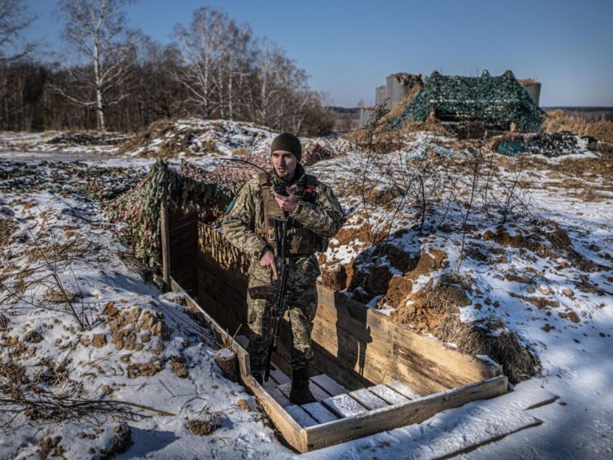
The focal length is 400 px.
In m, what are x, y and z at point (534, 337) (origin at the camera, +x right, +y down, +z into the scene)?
(1.90, 0.90, 3.52)

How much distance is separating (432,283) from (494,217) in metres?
1.94

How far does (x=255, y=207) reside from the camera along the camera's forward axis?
3537 millimetres

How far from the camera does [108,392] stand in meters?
2.53

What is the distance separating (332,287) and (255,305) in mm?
1477

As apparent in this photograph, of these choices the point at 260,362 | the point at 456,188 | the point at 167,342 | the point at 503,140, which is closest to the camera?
the point at 167,342

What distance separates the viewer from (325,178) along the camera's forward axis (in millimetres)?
8420

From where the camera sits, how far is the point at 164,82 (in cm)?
3214

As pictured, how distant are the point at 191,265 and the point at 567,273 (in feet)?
16.4

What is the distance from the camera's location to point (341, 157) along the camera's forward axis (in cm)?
1161

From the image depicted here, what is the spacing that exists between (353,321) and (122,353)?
2217 mm

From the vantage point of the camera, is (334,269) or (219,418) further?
(334,269)

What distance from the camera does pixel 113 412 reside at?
242 centimetres

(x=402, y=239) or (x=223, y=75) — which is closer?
(x=402, y=239)

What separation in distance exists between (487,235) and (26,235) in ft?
18.8

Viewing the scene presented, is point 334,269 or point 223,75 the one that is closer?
point 334,269

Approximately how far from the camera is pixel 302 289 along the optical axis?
3562 millimetres

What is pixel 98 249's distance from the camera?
15.3ft

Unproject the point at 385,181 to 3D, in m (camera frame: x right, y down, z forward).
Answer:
(1.39, -0.87, 7.26)

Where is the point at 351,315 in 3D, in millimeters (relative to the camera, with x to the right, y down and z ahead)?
(448, 868, 4097)

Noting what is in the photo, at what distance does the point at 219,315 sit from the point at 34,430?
394 cm

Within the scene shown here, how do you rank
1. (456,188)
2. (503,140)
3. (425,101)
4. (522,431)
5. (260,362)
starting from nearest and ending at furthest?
(522,431) < (260,362) < (456,188) < (503,140) < (425,101)

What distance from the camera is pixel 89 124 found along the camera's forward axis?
3280 centimetres
